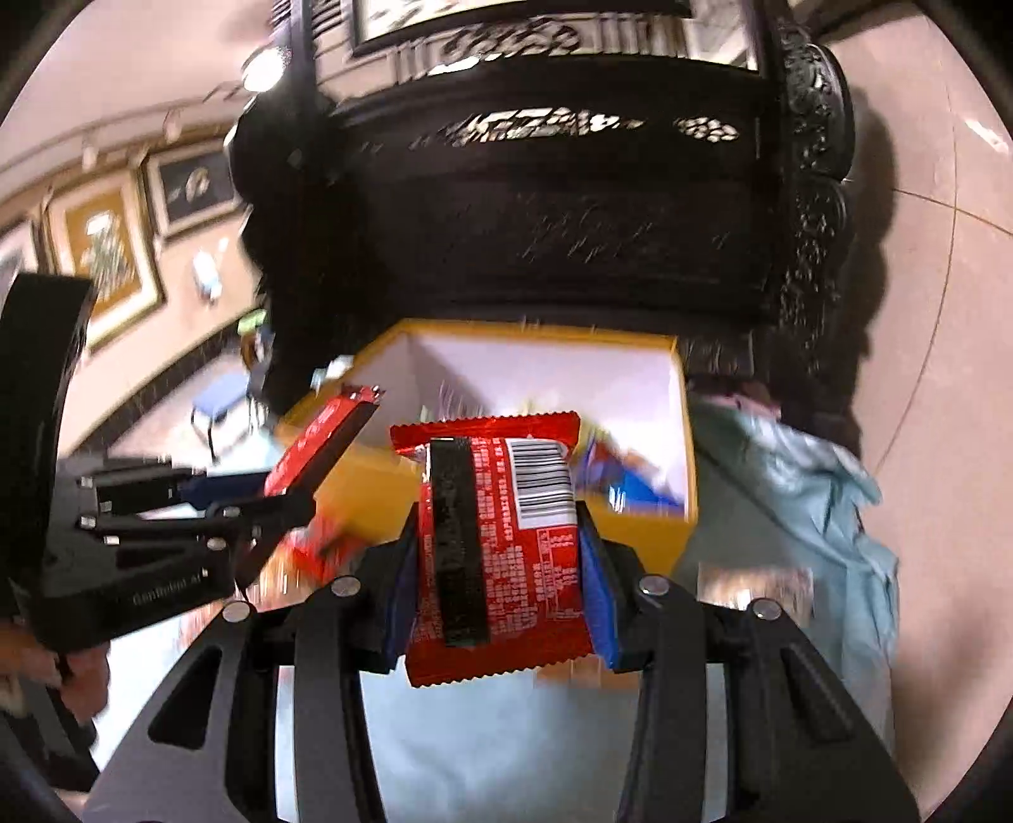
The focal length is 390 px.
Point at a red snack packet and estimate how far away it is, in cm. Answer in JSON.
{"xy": [518, 455], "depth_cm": 11.2}
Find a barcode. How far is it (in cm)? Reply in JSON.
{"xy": [543, 490], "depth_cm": 10.7}
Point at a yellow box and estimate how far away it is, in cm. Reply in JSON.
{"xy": [624, 381], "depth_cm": 40.3}
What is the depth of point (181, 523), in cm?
9.4
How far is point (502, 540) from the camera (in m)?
0.100
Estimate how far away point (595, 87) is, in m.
0.308
